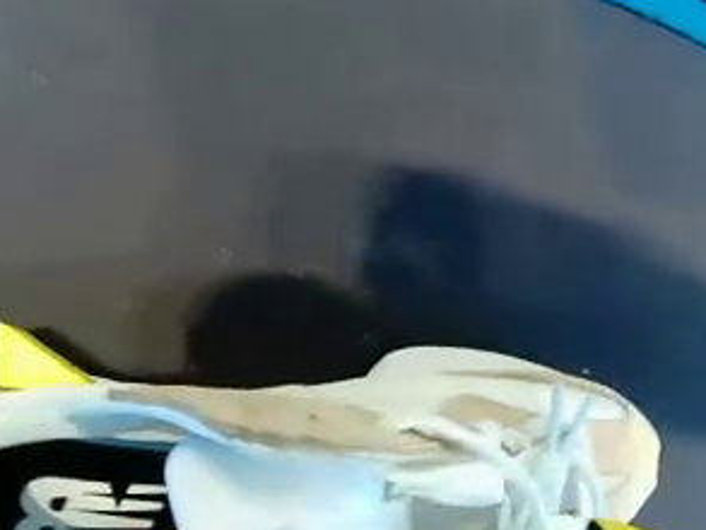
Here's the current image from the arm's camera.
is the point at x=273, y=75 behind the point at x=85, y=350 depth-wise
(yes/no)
Yes
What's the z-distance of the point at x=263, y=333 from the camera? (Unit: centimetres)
19.9
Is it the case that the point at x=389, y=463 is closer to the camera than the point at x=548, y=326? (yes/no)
Yes
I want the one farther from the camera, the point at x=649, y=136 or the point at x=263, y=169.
point at x=649, y=136
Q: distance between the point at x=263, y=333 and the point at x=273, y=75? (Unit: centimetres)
11.4
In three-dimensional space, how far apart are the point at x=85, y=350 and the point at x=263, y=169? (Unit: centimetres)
10.3
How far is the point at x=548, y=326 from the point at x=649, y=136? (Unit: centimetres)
14.8
